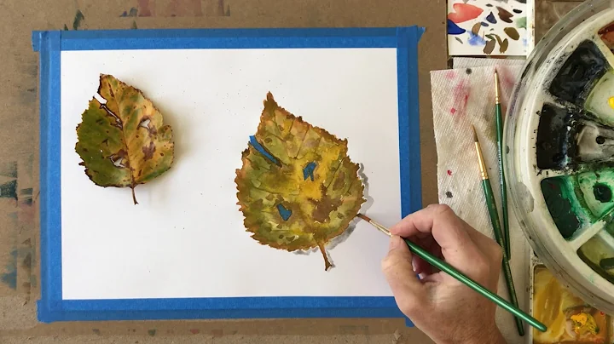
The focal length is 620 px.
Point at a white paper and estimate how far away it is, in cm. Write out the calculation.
Pixel: (205, 174)
Endpoints: (64, 222), (396, 120)
Apparent size = sqrt((396 - 64)^2 + (222 - 120)^2) = 347 px
Actual size: about 30.5 cm
Depth = focal length * actual size / apparent size = 620 * 30.5 / 347 = 54.5 cm
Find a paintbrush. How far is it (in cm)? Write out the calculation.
Pixel: (497, 227)
Endpoints: (472, 125), (523, 335)
Apparent size = sqrt((523 - 472)^2 + (335 - 125)^2) = 216 px
Actual size: about 18.7 cm
Depth = focal length * actual size / apparent size = 620 * 18.7 / 216 = 53.7 cm
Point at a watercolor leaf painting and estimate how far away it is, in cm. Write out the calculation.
Pixel: (296, 183)
Endpoints: (269, 93), (325, 268)
Apparent size = sqrt((325 - 269)^2 + (268 - 93)^2) = 184 px
Actual size: about 15.9 cm
Depth = focal length * actual size / apparent size = 620 * 15.9 / 184 = 53.6 cm
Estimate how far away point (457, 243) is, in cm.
47.5
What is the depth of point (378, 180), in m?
0.545
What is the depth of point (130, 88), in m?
0.541
